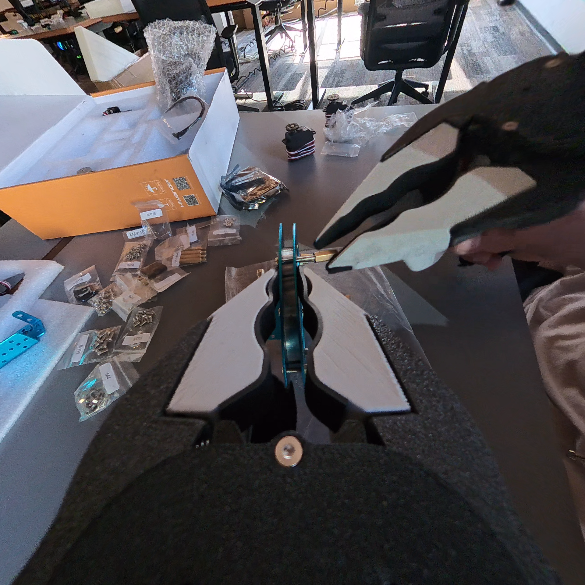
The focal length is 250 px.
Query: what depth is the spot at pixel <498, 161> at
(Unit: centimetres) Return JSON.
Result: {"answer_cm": 13.4}
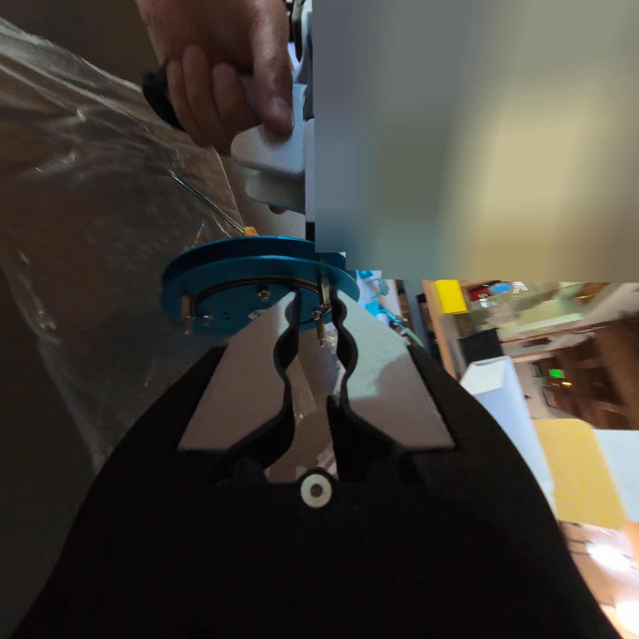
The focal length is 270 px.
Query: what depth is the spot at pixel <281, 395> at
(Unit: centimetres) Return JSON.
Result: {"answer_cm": 7.6}
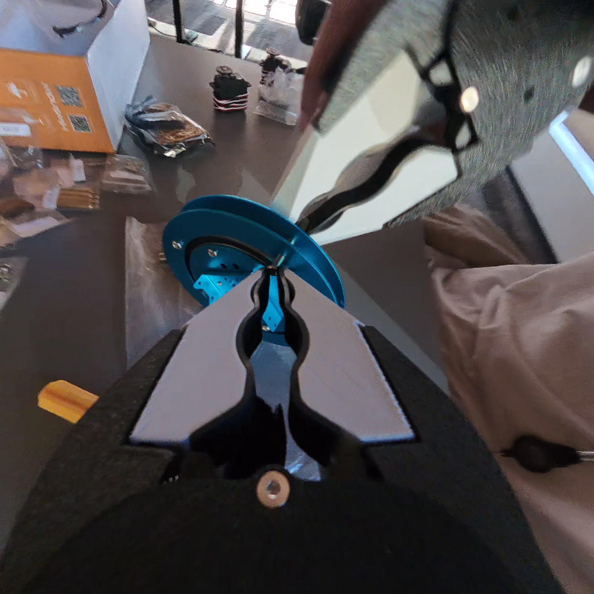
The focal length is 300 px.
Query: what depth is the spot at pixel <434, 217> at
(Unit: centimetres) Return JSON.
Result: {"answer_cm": 50.3}
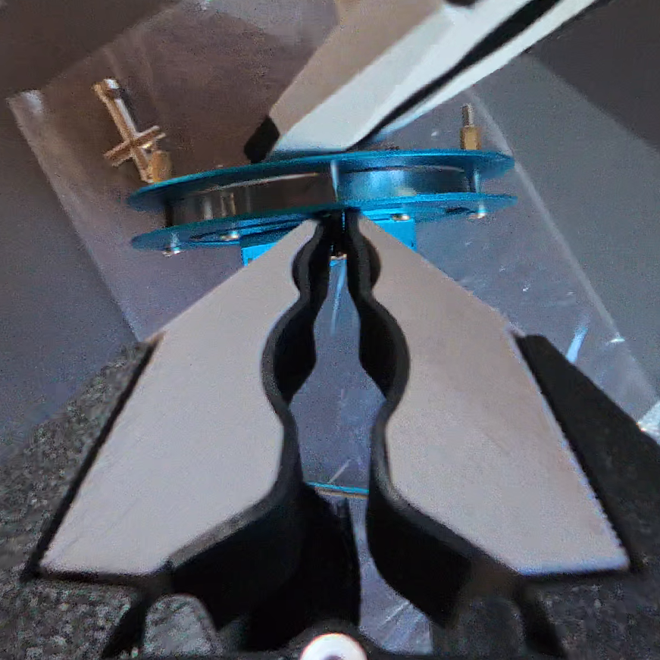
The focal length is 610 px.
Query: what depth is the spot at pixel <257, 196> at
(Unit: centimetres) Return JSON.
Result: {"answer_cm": 14.3}
